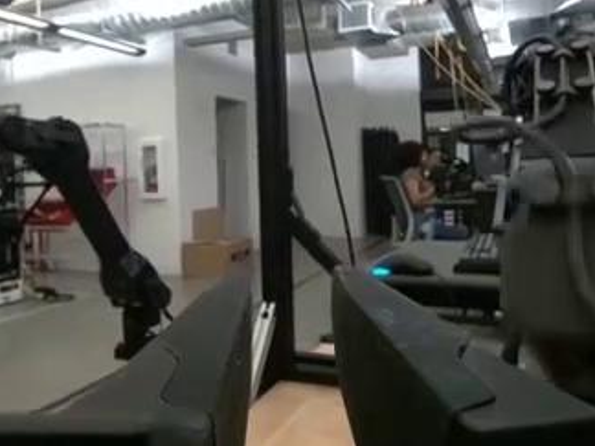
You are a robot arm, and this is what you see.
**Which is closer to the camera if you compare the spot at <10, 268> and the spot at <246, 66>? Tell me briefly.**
The closer one is the spot at <10, 268>.

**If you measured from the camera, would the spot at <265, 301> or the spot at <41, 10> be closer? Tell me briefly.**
It's the spot at <265, 301>.

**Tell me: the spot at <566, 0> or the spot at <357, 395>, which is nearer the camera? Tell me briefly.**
The spot at <357, 395> is in front.

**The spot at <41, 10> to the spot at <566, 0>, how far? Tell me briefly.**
About 3.69 metres.

